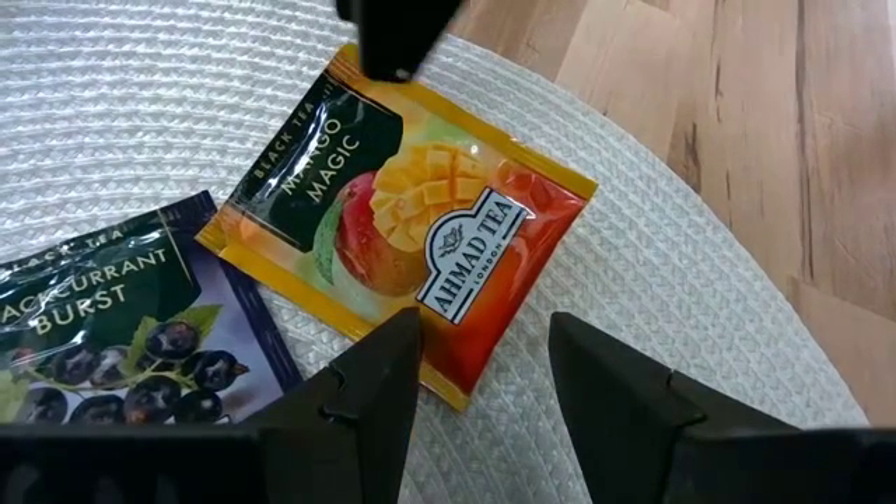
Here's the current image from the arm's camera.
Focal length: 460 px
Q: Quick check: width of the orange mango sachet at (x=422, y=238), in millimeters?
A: ~72 millimeters
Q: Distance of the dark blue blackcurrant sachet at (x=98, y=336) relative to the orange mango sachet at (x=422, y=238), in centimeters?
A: ~7 centimeters
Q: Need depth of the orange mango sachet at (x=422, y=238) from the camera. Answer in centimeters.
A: ~10 centimeters
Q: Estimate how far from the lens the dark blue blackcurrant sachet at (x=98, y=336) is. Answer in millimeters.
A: ~88 millimeters
